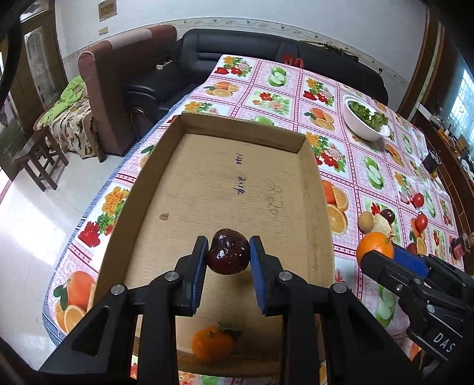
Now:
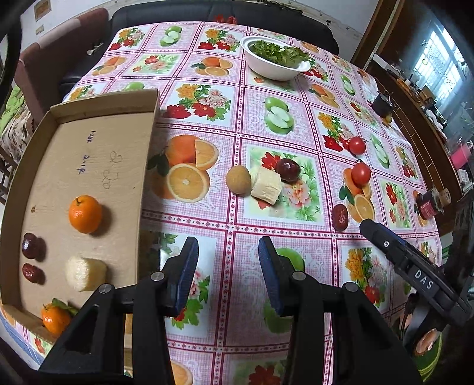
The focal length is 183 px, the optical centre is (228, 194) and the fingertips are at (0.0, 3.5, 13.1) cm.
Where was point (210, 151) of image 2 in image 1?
[343, 197]
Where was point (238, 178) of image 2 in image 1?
[369, 220]
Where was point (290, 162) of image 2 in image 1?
[390, 212]
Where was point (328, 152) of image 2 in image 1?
[402, 205]
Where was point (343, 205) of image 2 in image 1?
[414, 244]
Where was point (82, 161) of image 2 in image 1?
[237, 181]
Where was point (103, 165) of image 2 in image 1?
[264, 192]
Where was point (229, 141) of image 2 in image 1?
[351, 191]
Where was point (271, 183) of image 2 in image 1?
[386, 225]
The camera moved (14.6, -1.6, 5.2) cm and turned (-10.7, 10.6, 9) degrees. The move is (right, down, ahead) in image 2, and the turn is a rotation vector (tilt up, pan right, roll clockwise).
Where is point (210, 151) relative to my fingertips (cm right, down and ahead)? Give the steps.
Same point in image 1: (343, 197)
Lens distortion: too large to triangulate
Depth by eye ~ 21.1 cm
Right of the camera = (x - centre x) * depth / focal length = (210 - 228) * 21.1 / 183 = -2.1 cm
Down from the camera = (y - centre y) * depth / focal length = (151 - 194) * 21.1 / 183 = -5.0 cm
From the fingertips = (right, down, depth) - fingertips = (-2.1, -5.0, 21.1) - (0.0, 3.5, 13.1) = (-2.1, -8.5, 8.0) cm
Between the fingers? no
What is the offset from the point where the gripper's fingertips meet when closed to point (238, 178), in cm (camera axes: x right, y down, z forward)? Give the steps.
Same point in image 1: (369, 220)
Lens distortion: too large to triangulate
Depth by eye ~ 17.6 cm
Right of the camera = (x - centre x) * depth / focal length = (238 - 228) * 17.6 / 183 = 1.0 cm
Down from the camera = (y - centre y) * depth / focal length = (178 - 194) * 17.6 / 183 = -1.5 cm
From the fingertips = (right, down, depth) - fingertips = (1.0, -1.5, 17.6) - (0.0, 3.5, 13.1) = (1.0, -5.0, 4.5) cm
Between the fingers? no
